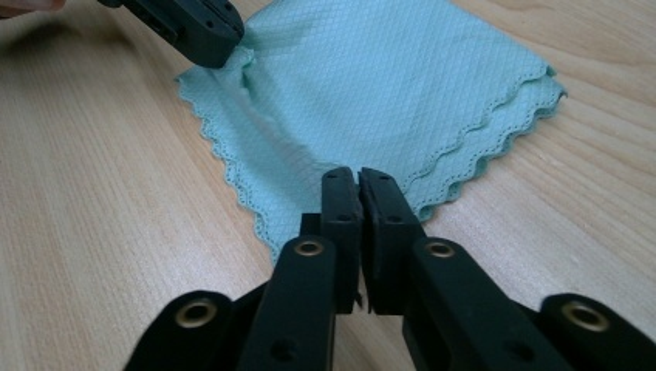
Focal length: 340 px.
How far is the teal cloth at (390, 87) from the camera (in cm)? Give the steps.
Actual size ≈ 12.5 cm
Endpoints: (226, 179), (495, 29)
Apparent size = √((495 − 226)² + (179 − 29)²) = 308 px
Depth = focal length × actual size / apparent size = 340 × 12.5 / 308 = 13.8 cm
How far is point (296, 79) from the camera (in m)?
0.153
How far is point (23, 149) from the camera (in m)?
0.159
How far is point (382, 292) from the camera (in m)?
0.076
